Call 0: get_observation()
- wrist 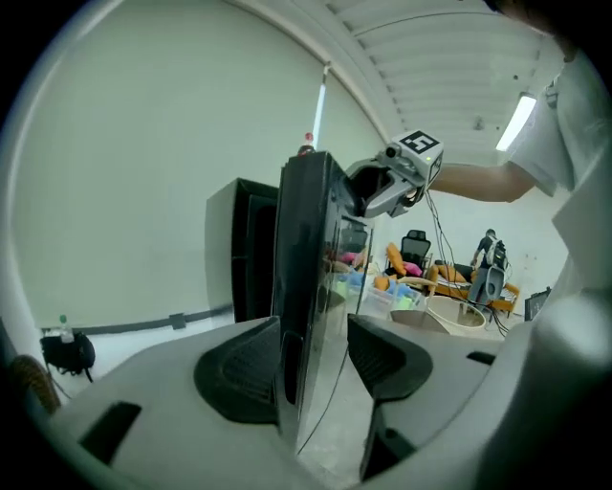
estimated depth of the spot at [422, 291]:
225 centimeters
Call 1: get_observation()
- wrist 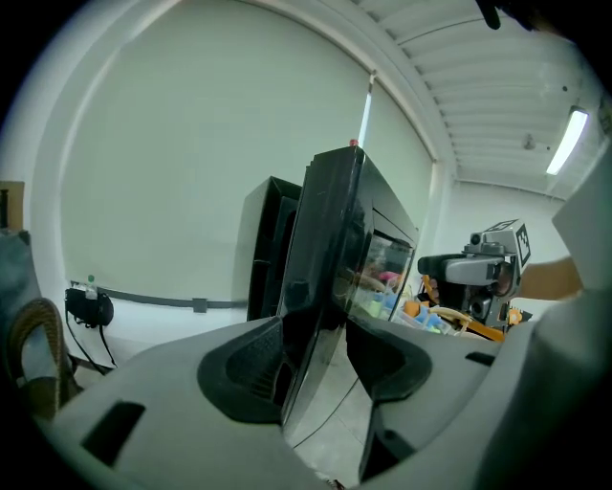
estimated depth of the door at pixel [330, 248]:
8 centimeters
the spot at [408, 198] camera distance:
147 centimeters
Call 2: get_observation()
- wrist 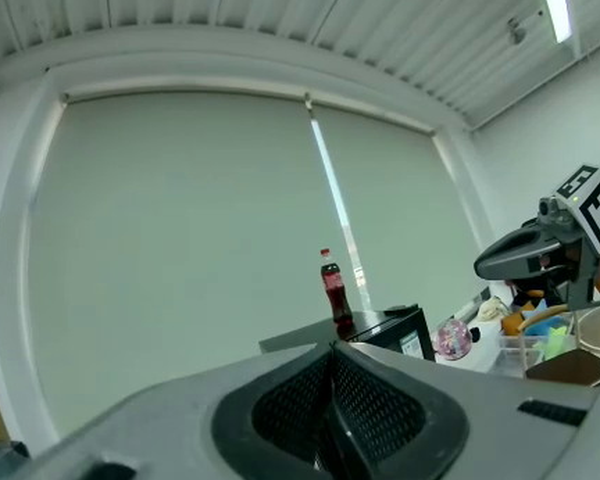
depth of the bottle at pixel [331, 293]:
62 centimeters
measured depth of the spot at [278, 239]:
110 centimeters
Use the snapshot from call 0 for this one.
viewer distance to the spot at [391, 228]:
223 centimeters
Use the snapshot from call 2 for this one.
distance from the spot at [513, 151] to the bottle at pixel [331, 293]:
345 centimeters
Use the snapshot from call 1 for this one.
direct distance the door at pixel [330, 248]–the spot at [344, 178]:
4 centimeters
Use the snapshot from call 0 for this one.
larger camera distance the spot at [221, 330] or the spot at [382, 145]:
the spot at [382, 145]
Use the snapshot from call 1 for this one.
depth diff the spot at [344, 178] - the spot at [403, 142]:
-114 centimeters
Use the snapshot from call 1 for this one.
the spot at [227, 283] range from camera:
73 centimeters
